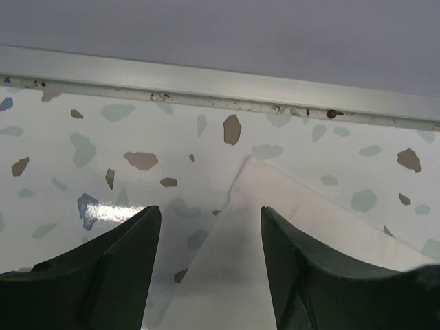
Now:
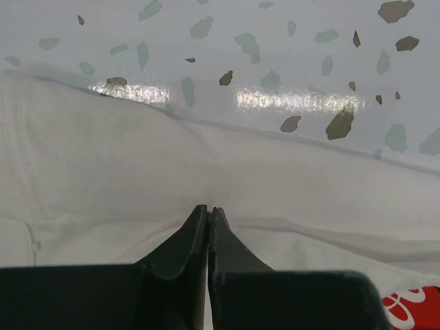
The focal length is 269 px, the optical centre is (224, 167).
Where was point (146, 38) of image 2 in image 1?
out of view
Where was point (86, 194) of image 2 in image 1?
out of view
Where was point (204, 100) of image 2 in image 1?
out of view
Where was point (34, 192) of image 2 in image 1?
out of view
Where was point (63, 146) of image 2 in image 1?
out of view
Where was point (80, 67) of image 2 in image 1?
out of view
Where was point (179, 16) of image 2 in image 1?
out of view
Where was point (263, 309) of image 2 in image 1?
on the gripper
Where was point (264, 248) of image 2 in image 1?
out of view
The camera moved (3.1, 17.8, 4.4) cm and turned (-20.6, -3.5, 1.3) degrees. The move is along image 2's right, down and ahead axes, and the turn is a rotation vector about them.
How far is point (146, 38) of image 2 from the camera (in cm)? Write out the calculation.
In image 1: out of view, so can't triangulate
Depth ≈ 15.3 cm
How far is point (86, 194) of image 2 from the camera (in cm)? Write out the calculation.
In image 1: out of view, so can't triangulate
Depth ≈ 16.4 cm
